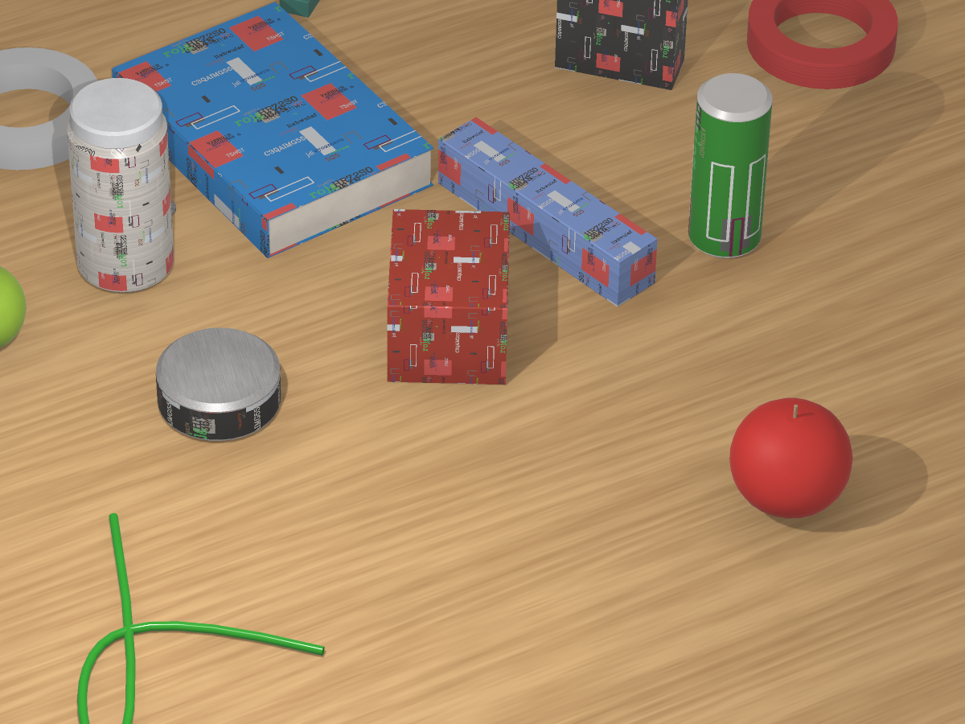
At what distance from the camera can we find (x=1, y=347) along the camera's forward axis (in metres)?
2.682

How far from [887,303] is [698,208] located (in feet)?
0.495

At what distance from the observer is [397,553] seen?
2556 millimetres

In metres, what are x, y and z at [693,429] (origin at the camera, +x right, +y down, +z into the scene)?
(0.145, 0.047, 2.648)

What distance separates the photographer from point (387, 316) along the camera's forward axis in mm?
2637

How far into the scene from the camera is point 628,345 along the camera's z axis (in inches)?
106.72

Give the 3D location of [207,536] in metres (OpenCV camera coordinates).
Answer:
(-0.183, 0.116, 2.565)

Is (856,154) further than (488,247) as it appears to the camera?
Yes

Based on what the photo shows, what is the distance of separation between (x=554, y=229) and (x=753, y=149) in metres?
0.155

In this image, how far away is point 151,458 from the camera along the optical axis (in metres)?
2.620

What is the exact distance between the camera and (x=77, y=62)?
2.900 meters

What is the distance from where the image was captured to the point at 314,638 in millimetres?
2498

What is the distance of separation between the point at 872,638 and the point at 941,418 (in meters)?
0.218

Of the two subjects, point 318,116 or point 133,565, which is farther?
point 318,116

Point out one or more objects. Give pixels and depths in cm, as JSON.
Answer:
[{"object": "can", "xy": [218, 384], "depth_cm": 262.4}]

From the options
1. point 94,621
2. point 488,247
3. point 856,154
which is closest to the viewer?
point 94,621

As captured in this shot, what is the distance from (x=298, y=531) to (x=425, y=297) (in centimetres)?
19.0

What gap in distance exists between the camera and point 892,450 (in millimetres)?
2636
